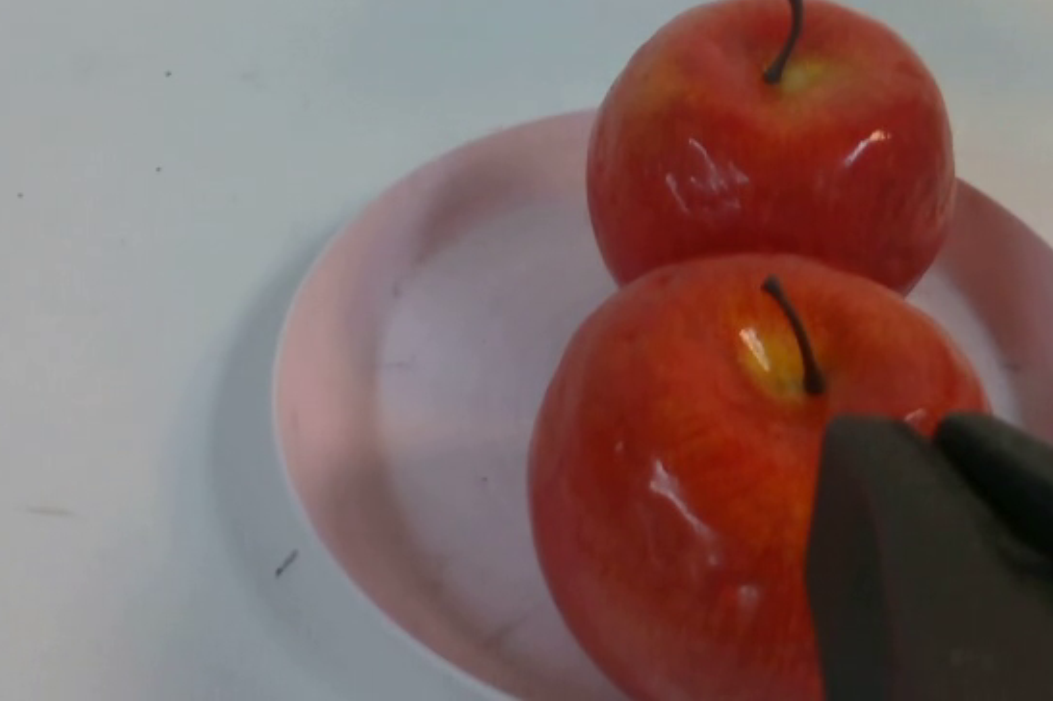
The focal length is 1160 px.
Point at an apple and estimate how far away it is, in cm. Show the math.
Position in the image: (776, 122)
Endpoints: (594, 129), (952, 142)
Apparent size = sqrt((952 - 594)**2 + (142 - 129)**2) = 358 px
Real size ~ 7.4 cm
Distance = focal length * real size / apparent size = 1160 * 7.4 / 358 = 24.0 cm
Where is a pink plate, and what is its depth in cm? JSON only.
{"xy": [436, 316], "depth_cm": 29.8}
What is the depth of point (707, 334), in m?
0.187
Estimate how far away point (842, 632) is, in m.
0.103
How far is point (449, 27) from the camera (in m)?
0.401
